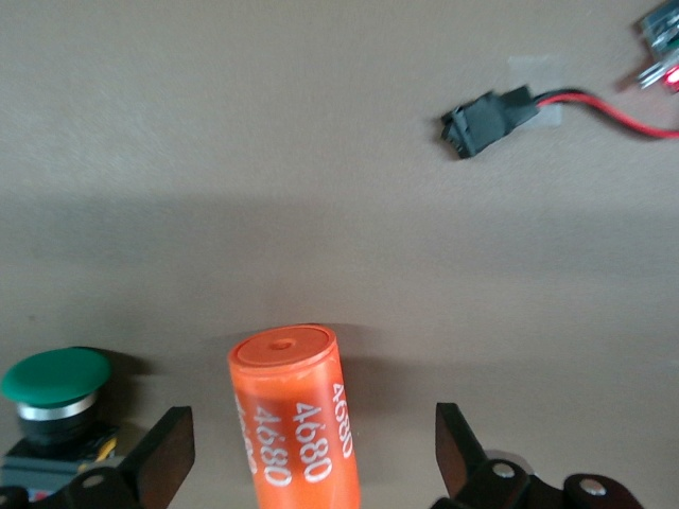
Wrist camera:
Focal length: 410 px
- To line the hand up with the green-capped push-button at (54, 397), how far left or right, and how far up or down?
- Left: 0.11 m, up: 0.00 m
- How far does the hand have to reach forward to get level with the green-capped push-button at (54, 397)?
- Roughly 0.01 m
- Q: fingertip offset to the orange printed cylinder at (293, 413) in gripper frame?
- Left: 0.01 m, up: 0.01 m, back: 0.01 m
